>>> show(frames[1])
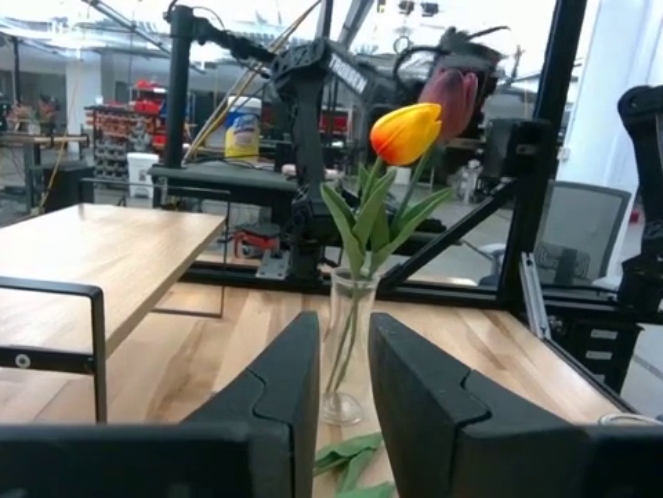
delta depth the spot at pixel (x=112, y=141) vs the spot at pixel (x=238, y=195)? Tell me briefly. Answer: The spot at pixel (x=112, y=141) is farther by 2394 mm.
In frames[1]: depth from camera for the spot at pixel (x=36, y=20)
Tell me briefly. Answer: Roughly 3512 mm from the viewpoint.
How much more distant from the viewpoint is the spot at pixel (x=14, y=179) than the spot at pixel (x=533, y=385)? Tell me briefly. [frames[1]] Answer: About 2863 mm.
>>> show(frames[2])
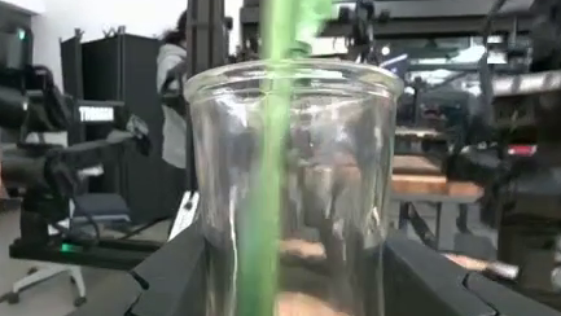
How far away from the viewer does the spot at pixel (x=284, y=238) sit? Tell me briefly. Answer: That's 86 mm.
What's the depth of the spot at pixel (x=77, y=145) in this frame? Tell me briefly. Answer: 607 mm, roughly.
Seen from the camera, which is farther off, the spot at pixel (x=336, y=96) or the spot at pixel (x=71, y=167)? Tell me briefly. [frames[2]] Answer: The spot at pixel (x=71, y=167) is the farther one.
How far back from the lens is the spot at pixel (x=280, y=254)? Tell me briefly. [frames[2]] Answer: Looks like 86 mm.
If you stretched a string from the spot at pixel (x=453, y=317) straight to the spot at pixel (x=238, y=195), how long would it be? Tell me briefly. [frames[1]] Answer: Around 548 mm.
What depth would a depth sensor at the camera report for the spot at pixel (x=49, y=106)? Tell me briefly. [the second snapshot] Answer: It's roughly 537 mm from the lens.
